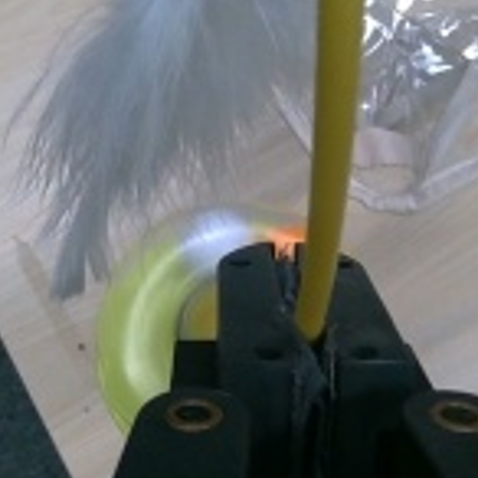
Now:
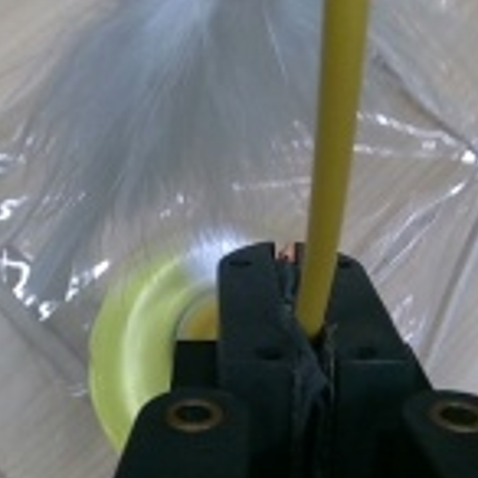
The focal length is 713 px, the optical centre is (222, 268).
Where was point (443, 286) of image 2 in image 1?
out of view
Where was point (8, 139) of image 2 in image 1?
out of view
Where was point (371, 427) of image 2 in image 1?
on the gripper
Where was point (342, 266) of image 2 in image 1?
on the gripper
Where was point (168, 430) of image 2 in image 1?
on the gripper
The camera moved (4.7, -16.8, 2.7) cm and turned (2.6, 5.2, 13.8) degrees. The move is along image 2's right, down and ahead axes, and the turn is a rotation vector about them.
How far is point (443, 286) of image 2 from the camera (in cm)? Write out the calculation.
In image 1: out of view, so can't triangulate
Depth ≈ 38.0 cm
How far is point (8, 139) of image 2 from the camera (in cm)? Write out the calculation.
In image 1: out of view, so can't triangulate
Depth ≈ 38.5 cm
